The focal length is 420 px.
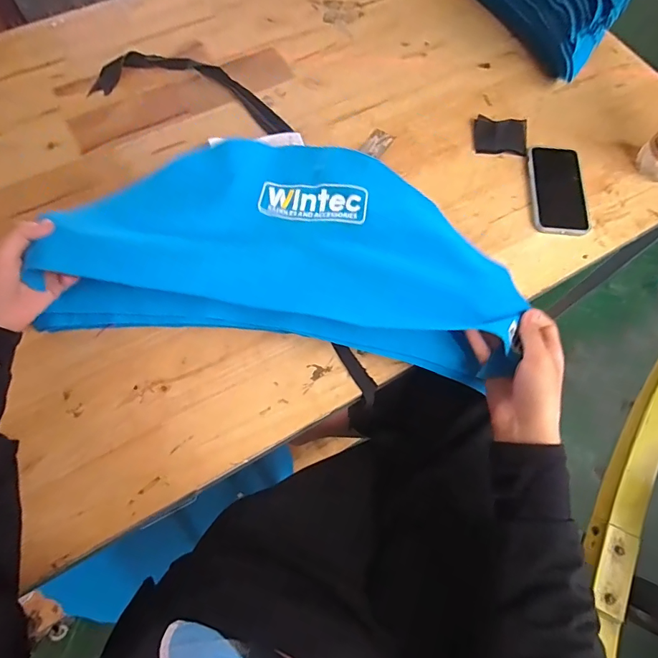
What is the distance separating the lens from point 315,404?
0.478 metres

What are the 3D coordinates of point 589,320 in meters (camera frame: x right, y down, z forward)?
(0.901, -0.029, 1.457)

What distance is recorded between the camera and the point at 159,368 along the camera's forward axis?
0.486 metres

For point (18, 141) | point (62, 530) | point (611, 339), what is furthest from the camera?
point (611, 339)

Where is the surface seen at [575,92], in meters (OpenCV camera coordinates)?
(0.394, -0.377, 0.671)

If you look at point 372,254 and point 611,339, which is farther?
point 611,339

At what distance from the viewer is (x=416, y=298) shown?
0.454 m

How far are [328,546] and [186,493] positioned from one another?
17.0 cm

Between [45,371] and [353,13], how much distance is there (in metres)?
0.739

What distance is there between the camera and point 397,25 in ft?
2.344

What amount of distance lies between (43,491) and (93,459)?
5.3cm

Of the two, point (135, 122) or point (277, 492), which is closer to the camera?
point (277, 492)

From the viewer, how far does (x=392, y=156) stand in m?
0.612

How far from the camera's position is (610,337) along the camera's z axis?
4.538ft

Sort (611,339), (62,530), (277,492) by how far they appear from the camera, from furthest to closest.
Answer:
(611,339)
(277,492)
(62,530)

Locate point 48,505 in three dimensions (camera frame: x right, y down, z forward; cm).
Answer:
(-28.6, 18.0, 42.9)

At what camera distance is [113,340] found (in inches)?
19.46

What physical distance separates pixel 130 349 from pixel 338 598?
0.353m

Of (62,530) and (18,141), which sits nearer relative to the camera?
(62,530)

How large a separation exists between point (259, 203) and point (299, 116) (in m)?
0.240

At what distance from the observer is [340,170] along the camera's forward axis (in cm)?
49.4

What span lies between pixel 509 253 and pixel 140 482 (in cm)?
52.0

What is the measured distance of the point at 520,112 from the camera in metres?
0.647
